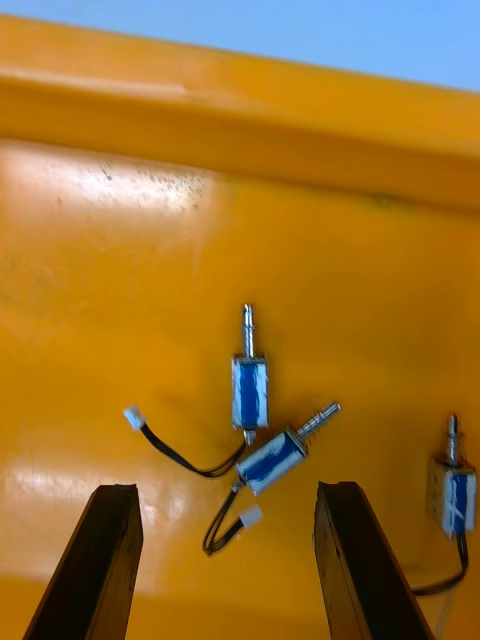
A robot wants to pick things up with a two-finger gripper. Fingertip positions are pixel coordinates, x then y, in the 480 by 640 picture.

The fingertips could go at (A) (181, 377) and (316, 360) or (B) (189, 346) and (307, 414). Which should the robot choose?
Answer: A

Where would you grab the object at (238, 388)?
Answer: [[208, 376], [290, 373]]

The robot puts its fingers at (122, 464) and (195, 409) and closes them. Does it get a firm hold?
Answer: Yes

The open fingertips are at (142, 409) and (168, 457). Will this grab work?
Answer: No

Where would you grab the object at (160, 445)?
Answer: [[134, 449], [178, 418]]

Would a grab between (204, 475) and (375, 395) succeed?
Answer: Yes

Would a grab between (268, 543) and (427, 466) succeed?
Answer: No

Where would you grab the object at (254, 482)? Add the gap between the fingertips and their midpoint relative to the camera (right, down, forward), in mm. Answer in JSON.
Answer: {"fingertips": [[244, 486], [310, 380]], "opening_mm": 61, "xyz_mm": [21, 58, 181]}

